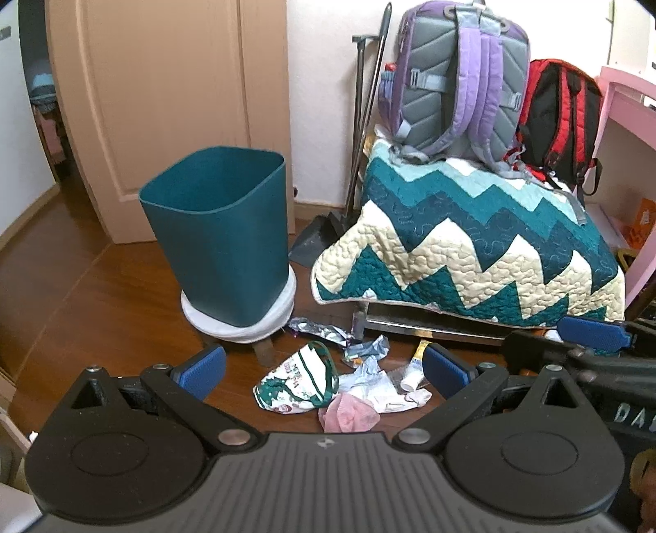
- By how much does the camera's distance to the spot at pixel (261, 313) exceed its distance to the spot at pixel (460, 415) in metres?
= 0.55
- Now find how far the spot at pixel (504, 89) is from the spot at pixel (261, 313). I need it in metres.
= 0.74
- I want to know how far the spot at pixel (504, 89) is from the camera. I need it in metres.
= 0.52
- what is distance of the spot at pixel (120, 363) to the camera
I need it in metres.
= 0.70
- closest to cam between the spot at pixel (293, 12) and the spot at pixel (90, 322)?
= spot at pixel (293, 12)
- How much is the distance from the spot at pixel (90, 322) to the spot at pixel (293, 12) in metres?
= 1.13
